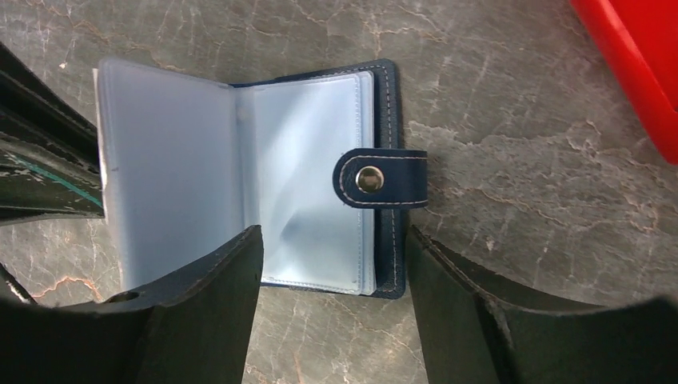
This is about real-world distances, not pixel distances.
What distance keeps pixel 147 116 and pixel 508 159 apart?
13.9cm

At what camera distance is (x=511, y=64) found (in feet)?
0.441

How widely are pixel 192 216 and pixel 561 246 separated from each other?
15.0 cm

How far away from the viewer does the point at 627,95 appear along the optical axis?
0.104m

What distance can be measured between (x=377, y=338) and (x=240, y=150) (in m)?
0.112

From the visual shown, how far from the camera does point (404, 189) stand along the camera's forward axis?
12.4 cm

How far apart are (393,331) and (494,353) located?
0.102m

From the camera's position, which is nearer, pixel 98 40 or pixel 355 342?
pixel 355 342

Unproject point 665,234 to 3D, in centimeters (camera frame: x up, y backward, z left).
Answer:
(-1.5, -12.3, -11.8)

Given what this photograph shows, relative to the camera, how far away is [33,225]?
0.241 meters

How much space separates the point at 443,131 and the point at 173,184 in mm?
113

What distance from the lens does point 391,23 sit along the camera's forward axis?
14.8 cm

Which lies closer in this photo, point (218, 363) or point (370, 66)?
point (218, 363)

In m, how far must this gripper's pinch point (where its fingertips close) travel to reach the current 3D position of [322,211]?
0.012

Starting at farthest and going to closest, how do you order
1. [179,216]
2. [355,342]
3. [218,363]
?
[355,342] > [179,216] > [218,363]

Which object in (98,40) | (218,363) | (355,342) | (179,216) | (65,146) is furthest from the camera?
(98,40)

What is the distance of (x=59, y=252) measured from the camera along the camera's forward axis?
0.235 meters

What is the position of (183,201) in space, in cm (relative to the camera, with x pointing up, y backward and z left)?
(-0.4, -14.1, 6.3)

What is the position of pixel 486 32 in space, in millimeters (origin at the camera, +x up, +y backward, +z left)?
(64, -136, -59)

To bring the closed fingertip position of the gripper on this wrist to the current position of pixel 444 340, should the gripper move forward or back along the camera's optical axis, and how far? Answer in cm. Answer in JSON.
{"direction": "back", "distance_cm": 5.6}

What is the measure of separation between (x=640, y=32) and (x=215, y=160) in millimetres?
155

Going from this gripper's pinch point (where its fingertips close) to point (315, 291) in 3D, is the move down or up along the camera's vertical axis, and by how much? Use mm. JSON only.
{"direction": "down", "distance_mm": 32}

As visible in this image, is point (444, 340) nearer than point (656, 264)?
Yes

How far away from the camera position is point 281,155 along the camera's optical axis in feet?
0.538

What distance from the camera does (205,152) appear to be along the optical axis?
15.3 centimetres

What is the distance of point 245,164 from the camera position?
17.2 centimetres

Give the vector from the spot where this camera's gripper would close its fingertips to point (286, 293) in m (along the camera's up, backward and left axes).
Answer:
(-0.035, -0.028, 0.024)
